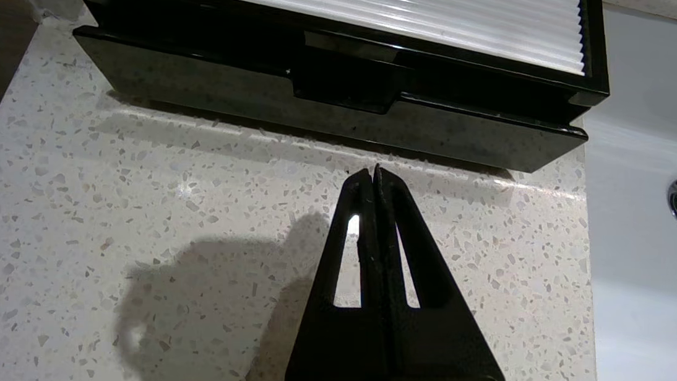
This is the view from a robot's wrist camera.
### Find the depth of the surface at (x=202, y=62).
6.3 inches

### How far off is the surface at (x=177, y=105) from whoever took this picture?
8.3 inches

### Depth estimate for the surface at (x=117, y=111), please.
8.1 inches

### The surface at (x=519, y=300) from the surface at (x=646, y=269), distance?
10.2 inches

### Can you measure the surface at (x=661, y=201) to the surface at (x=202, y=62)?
17.7 inches

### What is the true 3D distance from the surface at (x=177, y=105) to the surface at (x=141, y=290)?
3.7 inches

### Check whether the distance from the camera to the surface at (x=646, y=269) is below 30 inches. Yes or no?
yes

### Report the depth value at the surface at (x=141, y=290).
7.0 inches

